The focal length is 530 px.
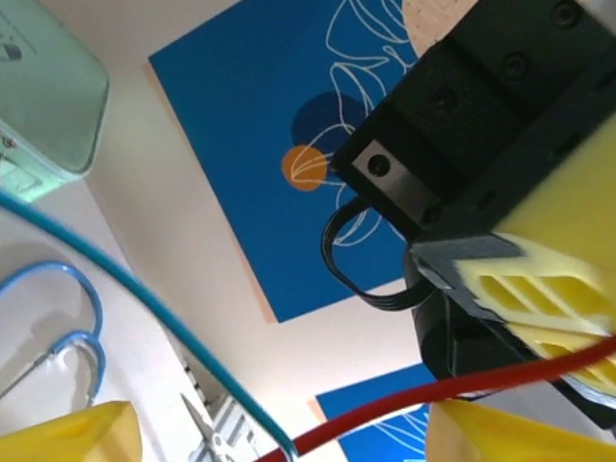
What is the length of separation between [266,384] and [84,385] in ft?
1.017

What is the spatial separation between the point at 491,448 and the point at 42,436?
0.214ft

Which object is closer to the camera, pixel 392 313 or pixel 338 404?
pixel 392 313

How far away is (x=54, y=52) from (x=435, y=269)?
0.594 m

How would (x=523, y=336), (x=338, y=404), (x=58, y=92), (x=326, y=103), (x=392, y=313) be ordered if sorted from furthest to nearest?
(x=338, y=404) → (x=392, y=313) → (x=326, y=103) → (x=58, y=92) → (x=523, y=336)

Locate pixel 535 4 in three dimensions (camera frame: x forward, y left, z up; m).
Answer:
(0.118, -0.050, 0.050)

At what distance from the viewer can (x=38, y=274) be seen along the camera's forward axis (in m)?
0.544

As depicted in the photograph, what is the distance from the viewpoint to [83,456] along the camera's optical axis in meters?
0.070

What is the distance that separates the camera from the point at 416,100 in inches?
5.15

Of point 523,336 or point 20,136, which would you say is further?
point 20,136

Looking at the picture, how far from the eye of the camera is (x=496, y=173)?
101mm

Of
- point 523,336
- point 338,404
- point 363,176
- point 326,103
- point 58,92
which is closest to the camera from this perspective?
point 523,336

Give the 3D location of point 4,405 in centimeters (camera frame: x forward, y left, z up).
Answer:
(45.1, 27.3, -15.7)

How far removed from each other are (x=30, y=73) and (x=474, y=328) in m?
0.513

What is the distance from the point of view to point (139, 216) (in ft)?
2.488

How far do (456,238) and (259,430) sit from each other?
0.795 metres

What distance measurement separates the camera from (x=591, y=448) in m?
0.074

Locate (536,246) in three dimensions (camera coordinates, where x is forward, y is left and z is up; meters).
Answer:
(0.075, -0.032, -0.002)

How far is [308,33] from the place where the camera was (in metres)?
0.657

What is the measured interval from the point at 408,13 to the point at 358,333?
421 millimetres

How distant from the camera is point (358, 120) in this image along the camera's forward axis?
67.2 centimetres

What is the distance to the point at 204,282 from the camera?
76.7 centimetres

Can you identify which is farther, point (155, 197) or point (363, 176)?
point (155, 197)
